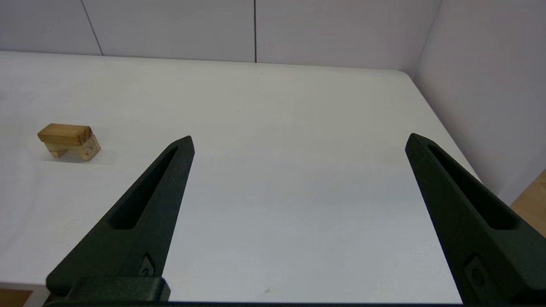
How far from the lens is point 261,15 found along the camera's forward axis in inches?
23.12

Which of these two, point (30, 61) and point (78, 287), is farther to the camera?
point (30, 61)

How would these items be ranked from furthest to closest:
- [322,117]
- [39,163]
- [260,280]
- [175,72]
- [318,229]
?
[175,72]
[322,117]
[39,163]
[318,229]
[260,280]

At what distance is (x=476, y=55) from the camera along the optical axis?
44.3 cm

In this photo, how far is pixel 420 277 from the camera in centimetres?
27.5

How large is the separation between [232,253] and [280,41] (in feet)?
1.617

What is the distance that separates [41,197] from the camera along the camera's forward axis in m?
0.343

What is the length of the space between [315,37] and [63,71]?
1.913ft

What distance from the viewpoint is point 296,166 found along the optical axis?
0.400 m

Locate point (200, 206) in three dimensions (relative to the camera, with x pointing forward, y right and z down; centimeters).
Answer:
(33.9, -9.0, 6.3)

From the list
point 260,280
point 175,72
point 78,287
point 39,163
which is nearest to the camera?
point 78,287

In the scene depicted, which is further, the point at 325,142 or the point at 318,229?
the point at 325,142

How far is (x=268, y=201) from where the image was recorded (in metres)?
0.347

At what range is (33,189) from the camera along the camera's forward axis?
1.162ft

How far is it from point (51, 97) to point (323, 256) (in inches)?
23.38

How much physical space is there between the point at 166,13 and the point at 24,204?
460 millimetres

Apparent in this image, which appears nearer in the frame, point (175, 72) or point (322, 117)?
point (322, 117)

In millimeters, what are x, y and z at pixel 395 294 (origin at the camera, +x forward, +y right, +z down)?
(261, 116, 133)

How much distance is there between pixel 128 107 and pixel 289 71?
359 mm

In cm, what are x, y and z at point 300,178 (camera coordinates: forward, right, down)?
(38.0, 3.6, 3.2)

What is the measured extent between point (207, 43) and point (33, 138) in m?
0.383

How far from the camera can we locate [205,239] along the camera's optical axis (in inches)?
11.95

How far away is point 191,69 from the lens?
653 millimetres
